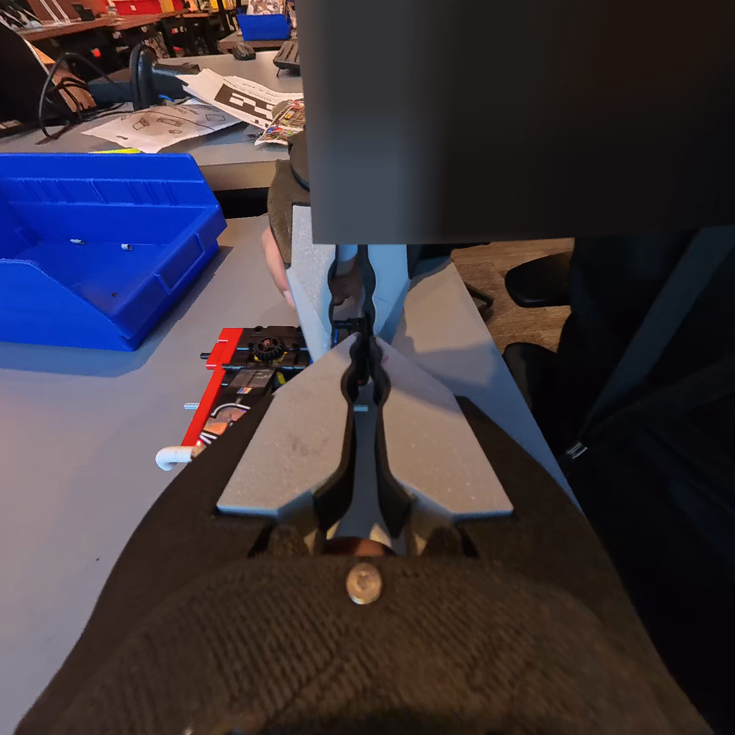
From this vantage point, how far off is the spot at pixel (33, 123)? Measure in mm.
542

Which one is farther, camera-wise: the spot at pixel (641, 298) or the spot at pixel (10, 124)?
spot at pixel (10, 124)

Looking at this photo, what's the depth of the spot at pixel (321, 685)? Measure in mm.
40

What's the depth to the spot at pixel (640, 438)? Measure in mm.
201

